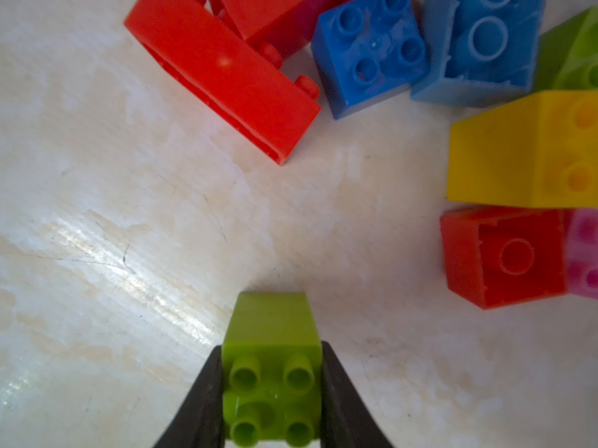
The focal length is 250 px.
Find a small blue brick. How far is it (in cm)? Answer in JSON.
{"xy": [482, 34], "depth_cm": 9.1}
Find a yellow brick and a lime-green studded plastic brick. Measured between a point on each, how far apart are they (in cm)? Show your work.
Yellow brick: pixel (549, 150), depth ≈ 7.4 cm
Lime-green studded plastic brick: pixel (272, 345), depth ≈ 7.9 cm
Difference in the image plane ≈ 9.9 cm
Depth difference = 7.9 - 7.4 = 0.5 cm
Straight-line distance = √(difference in the image plane² + depth difference²) = √(9.9² + 0.5²) = 9.9 cm
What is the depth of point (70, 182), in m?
0.112
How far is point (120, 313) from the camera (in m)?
0.119
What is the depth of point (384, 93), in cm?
9.5
